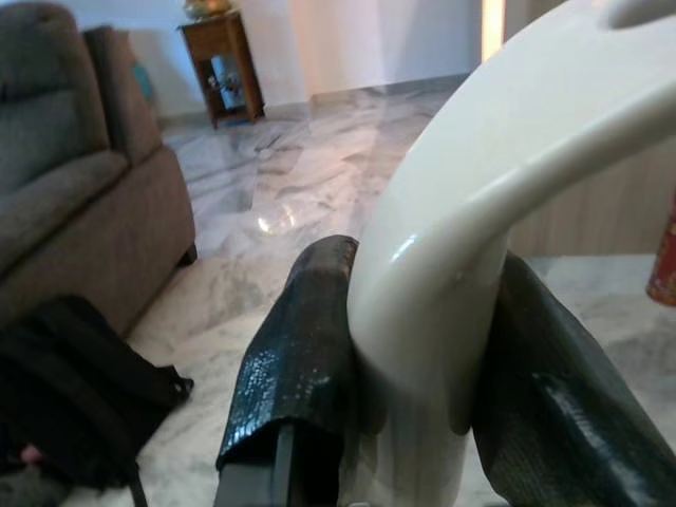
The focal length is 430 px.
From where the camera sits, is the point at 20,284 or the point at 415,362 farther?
the point at 20,284

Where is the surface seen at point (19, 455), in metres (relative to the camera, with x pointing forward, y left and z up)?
(0.867, 0.639, -0.420)

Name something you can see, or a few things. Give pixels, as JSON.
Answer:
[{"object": "wooden side table", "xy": [223, 58]}]

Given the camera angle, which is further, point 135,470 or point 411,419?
point 135,470

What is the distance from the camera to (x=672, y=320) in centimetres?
100.4

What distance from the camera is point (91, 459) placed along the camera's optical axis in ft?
2.959

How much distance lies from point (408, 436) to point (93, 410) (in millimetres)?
1044

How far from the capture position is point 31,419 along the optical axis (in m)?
0.856

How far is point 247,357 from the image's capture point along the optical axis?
0.060 metres

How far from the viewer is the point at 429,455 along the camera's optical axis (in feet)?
0.243

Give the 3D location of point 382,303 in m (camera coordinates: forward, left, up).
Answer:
(0.055, -0.006, -0.007)

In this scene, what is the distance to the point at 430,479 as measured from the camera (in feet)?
0.262

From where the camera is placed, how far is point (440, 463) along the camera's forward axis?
0.077m

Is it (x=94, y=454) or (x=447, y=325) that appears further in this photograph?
(x=94, y=454)

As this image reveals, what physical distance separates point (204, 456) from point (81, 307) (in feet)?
1.429

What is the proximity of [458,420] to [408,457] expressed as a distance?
12mm

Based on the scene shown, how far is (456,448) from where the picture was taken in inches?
2.99
